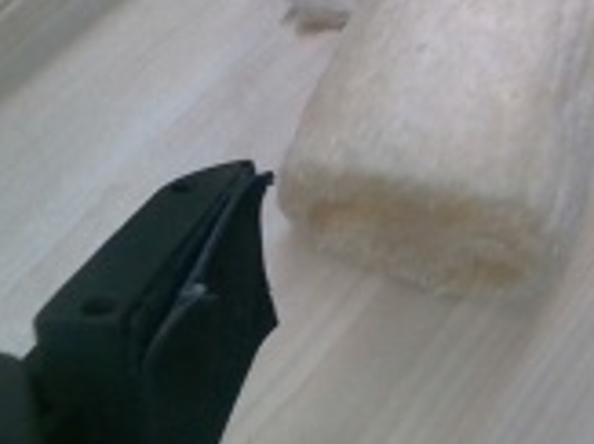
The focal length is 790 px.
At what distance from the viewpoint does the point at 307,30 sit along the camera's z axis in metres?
0.22

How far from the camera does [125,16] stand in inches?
8.43

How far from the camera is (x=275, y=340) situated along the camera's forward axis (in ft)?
0.65

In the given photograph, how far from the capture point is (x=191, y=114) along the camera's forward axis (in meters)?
0.21

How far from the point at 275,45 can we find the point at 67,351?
0.15m

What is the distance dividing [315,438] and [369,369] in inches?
0.80

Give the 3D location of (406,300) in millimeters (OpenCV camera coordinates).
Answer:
(28, 20, 201)

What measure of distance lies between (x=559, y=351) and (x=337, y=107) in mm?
93

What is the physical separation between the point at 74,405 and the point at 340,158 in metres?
0.08

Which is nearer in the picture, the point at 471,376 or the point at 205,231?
the point at 205,231

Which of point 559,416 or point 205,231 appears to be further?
point 559,416

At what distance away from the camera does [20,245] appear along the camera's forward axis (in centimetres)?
20.0

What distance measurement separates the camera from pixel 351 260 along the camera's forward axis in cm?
20.0

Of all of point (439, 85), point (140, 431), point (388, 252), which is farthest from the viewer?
point (388, 252)

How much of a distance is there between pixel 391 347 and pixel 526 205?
7.0cm

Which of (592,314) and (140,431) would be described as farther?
(592,314)

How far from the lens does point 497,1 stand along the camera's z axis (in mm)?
155

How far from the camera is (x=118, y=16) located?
214 mm

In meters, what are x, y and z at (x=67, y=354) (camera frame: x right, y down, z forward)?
(-0.019, 0.011, 0.073)

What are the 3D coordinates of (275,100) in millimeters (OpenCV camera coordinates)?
(-5, -32, 211)

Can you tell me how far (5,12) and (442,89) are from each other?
122 millimetres

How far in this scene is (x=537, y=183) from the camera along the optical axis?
14.1 centimetres

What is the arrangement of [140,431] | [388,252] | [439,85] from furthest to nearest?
1. [388,252]
2. [439,85]
3. [140,431]
